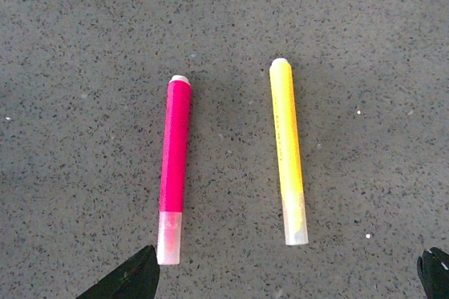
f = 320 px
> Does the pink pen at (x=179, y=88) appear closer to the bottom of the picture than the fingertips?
Nope.
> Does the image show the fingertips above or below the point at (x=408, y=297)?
Above.
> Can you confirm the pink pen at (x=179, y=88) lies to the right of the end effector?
Nope.
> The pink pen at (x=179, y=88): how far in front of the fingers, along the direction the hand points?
5.8 inches.
